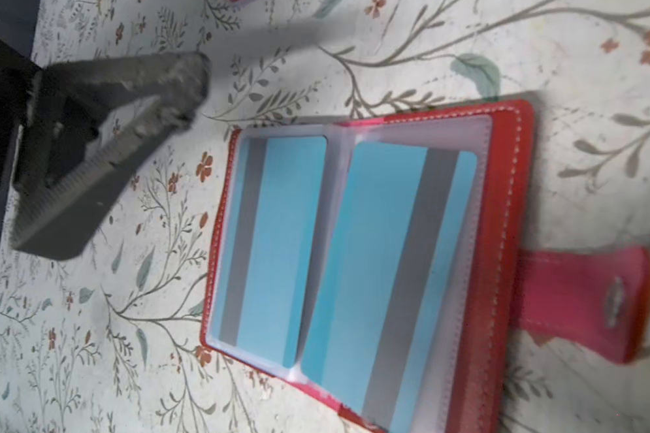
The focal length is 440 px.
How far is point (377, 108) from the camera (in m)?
0.173
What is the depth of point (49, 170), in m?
0.141
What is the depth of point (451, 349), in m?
0.131
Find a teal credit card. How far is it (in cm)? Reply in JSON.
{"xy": [407, 187], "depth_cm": 14.8}
